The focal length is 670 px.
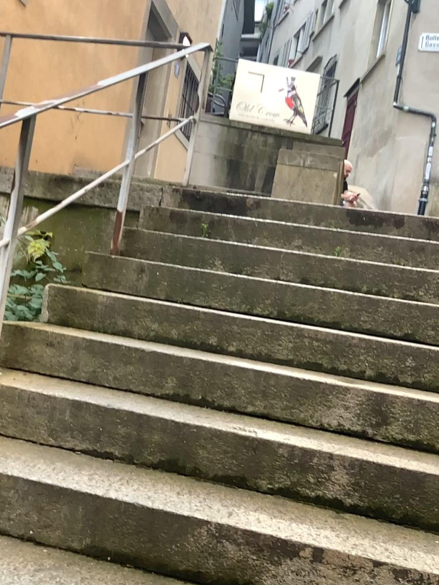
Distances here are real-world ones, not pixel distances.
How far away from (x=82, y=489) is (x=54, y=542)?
16cm

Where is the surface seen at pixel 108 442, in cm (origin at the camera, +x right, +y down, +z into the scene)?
(-34, 46, 205)

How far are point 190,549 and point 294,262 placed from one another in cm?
183

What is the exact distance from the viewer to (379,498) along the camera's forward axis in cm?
189

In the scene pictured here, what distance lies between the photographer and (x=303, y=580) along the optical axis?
5.24 ft

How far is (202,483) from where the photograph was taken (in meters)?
1.95

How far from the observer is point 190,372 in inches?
93.3

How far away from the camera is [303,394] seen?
2.27 m

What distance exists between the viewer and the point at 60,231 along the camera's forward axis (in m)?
3.75

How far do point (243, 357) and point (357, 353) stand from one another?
0.43 m

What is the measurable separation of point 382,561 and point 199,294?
161cm

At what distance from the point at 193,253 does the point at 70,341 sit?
1031 mm

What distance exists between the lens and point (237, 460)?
1.96 meters

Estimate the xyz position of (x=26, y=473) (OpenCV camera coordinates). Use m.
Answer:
(-0.52, 0.48, 1.78)

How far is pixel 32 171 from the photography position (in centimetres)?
495

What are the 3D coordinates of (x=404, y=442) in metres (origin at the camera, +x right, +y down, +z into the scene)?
(0.59, 0.48, 2.13)

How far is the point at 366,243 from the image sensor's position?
3.46 metres
